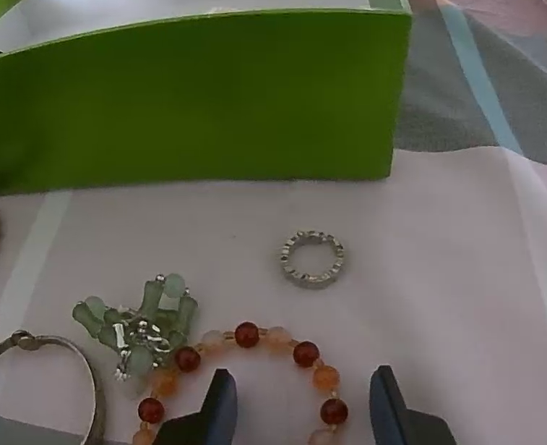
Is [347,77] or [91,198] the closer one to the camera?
[347,77]

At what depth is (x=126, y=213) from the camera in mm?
179

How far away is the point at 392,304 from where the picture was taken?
0.466ft

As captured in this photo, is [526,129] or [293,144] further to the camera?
[526,129]

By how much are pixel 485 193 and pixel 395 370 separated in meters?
0.089

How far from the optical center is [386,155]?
167 mm

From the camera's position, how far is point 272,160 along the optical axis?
0.174 m

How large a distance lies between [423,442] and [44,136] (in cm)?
17.3

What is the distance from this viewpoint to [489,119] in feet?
0.669

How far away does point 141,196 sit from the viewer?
184mm

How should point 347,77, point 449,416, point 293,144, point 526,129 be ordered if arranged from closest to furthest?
point 449,416, point 347,77, point 293,144, point 526,129

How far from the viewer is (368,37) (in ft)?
0.426

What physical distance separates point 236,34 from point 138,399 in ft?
0.386

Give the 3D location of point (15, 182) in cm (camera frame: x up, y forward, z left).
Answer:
(2.2, 18.7, 12.3)

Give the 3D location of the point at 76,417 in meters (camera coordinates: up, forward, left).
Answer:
(-0.060, 0.124, 0.065)

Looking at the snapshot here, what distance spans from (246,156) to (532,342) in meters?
0.126

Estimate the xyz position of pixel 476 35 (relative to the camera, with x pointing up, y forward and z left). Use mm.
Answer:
(131, 262, -134)

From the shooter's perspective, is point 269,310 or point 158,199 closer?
point 269,310

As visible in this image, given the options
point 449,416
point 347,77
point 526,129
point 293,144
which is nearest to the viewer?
point 449,416

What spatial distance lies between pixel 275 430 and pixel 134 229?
0.096 m

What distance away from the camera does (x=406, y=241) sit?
0.158m

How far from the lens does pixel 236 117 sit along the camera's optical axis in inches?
6.22
